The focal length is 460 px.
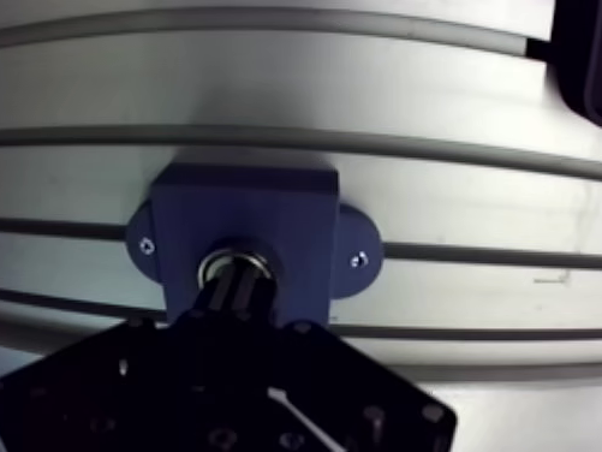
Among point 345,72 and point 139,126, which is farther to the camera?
point 139,126

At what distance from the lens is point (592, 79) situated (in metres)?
0.16

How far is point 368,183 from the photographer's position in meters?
0.20

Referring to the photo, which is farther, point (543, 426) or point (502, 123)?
point (543, 426)

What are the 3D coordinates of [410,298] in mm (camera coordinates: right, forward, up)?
(54, 223, -36)

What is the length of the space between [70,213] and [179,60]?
0.318 ft

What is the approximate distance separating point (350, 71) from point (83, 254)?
0.16 m

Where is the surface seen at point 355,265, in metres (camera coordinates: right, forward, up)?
(0.024, 0.204, -0.017)

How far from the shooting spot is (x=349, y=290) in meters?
0.21

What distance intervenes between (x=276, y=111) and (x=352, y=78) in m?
0.03

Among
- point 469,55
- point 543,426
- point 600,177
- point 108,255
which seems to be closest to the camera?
point 469,55

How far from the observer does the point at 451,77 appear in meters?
0.17

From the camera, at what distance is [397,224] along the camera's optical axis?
20.4cm

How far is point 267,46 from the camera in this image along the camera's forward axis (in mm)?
172

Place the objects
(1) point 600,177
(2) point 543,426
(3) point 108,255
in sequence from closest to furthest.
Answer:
(1) point 600,177 < (3) point 108,255 < (2) point 543,426

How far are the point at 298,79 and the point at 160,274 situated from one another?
0.11 m

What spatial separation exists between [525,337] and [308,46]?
193mm

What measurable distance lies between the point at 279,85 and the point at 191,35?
0.04m

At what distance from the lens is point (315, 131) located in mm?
192

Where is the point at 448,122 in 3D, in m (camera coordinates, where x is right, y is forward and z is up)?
(0.061, 0.180, 0.043)

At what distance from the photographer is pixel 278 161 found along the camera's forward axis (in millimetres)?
193

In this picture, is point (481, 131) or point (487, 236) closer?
point (481, 131)

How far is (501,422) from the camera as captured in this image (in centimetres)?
25.2
